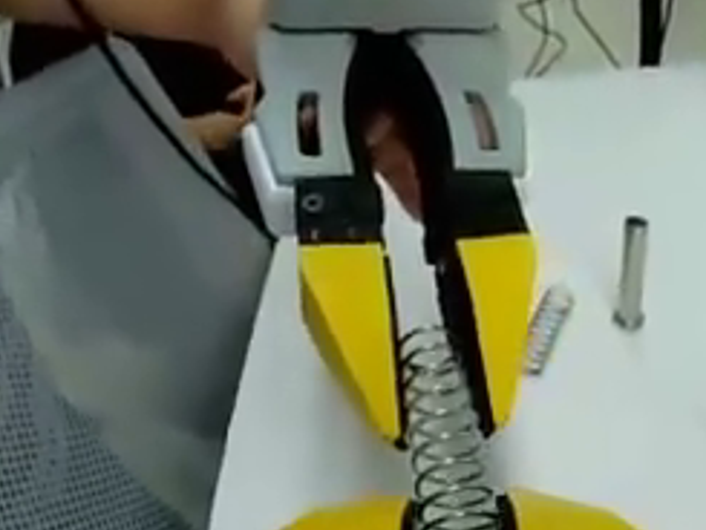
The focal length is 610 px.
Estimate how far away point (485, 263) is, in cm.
15.5
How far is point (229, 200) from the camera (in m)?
0.381
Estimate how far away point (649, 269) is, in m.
0.332
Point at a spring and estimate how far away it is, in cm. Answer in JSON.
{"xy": [453, 499], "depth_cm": 12.2}
